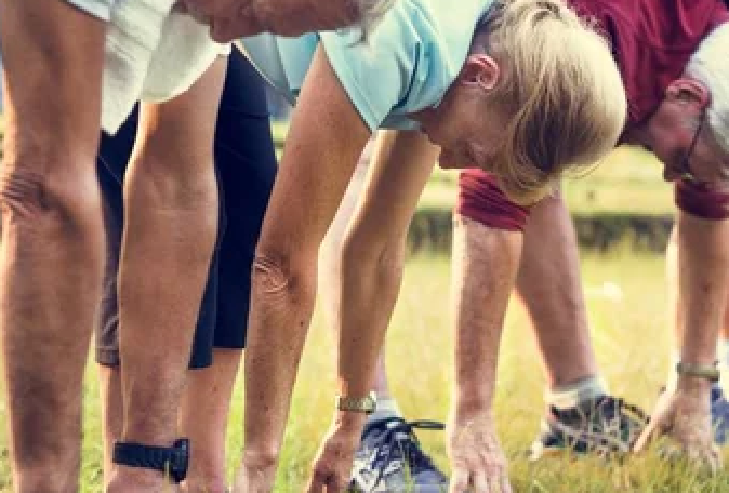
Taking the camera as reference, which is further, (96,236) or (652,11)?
(652,11)

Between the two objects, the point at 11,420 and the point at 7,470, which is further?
the point at 7,470

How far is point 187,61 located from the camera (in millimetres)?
2405

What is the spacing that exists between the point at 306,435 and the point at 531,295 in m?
0.74

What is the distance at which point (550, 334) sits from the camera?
461 cm

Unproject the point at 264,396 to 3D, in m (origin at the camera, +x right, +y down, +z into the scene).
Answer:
(-0.17, 0.26, 2.90)

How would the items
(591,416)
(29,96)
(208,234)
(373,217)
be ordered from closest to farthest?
(29,96) → (208,234) → (373,217) → (591,416)

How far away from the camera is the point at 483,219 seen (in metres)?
3.72

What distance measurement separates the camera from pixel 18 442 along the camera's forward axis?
6.94 ft

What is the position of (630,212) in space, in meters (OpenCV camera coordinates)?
(2.11, -0.27, 13.05)

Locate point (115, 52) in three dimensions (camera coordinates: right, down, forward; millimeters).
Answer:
(-322, -251, 2128)

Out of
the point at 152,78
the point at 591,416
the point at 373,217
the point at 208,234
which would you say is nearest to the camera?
the point at 152,78

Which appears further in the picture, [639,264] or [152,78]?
[639,264]

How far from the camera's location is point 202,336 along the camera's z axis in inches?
126

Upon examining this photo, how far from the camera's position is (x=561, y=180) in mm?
3054

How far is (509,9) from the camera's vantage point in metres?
2.97

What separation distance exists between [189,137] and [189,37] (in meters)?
0.46

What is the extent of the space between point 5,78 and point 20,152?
0.30 ft

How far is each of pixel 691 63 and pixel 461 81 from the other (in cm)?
98

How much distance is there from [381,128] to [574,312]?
4.84ft

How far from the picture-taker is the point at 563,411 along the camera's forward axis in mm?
4597

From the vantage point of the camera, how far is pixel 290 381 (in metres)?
2.93

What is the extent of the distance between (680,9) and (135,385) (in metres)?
1.71
